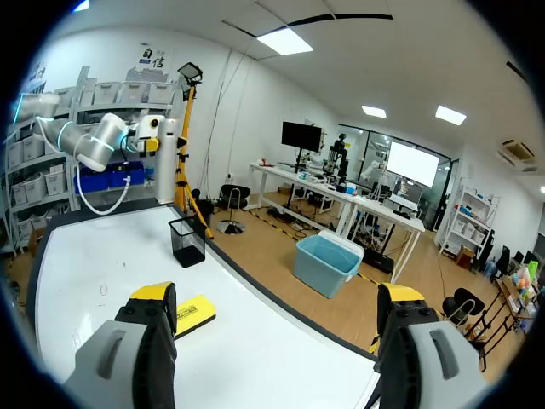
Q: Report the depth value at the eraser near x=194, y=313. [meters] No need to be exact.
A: about 0.25 meters
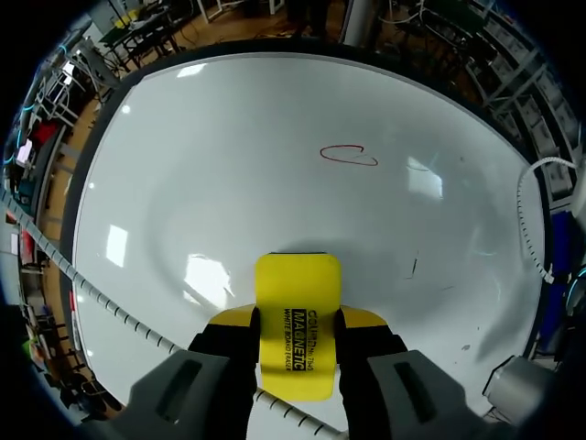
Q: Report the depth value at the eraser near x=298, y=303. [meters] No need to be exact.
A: about 0.10 meters
